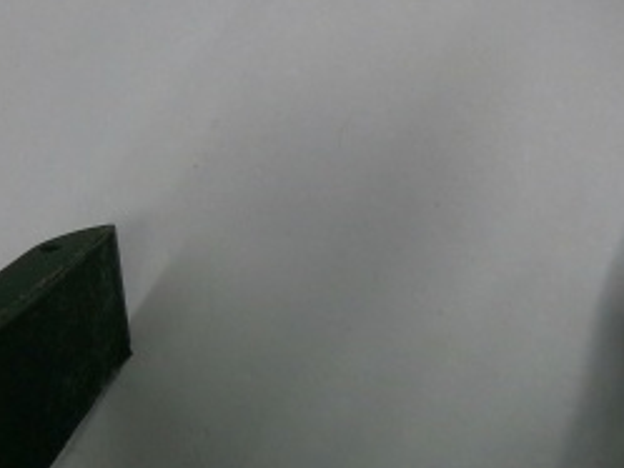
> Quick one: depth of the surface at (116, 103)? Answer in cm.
11.7 cm
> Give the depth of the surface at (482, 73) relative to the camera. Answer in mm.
115 mm
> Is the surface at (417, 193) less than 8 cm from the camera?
no
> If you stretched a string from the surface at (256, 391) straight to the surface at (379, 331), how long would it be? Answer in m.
0.024 m
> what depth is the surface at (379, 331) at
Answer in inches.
3.9 in
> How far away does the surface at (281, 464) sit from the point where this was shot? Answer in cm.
9.1 cm
